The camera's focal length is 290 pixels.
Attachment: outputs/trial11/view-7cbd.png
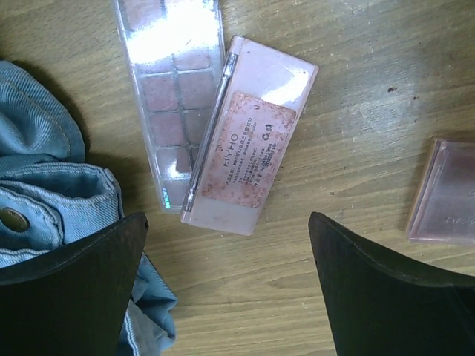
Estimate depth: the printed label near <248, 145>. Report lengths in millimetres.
155 mm.

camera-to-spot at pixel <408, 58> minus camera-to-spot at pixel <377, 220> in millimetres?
-45 mm.

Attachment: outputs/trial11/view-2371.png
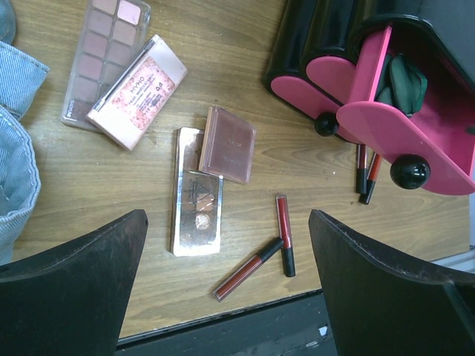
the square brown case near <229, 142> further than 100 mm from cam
Yes.

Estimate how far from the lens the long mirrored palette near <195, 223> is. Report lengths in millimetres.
298 mm.

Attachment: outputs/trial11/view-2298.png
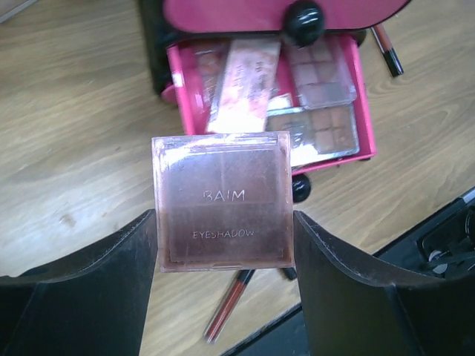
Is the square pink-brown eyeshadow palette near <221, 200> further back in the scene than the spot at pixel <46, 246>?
No.

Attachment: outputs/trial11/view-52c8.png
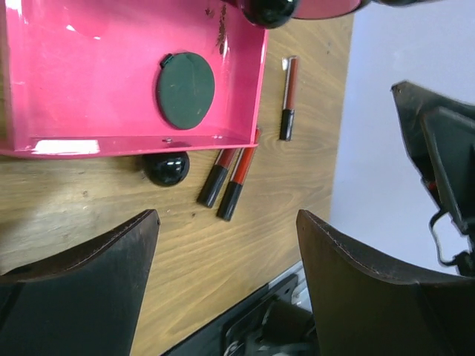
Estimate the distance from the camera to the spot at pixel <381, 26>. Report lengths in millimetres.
553 mm.

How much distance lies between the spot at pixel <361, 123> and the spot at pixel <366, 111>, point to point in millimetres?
25 mm.

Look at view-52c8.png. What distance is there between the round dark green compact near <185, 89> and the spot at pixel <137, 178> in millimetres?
71 mm.

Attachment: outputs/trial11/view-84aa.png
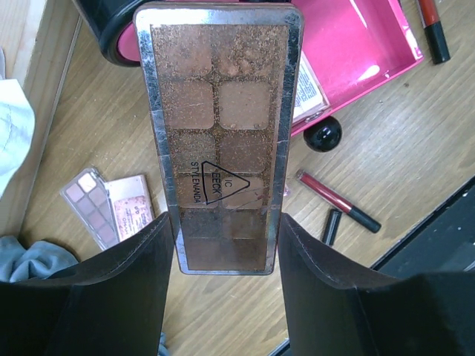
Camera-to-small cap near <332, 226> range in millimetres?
315 mm.

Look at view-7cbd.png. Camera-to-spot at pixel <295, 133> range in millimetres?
171 mm.

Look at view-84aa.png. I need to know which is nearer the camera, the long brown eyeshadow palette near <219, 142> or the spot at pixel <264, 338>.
The long brown eyeshadow palette near <219, 142>.

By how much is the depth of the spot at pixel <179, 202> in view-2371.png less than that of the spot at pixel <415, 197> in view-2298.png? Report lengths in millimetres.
105 mm.

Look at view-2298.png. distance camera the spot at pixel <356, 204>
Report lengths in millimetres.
367 mm.

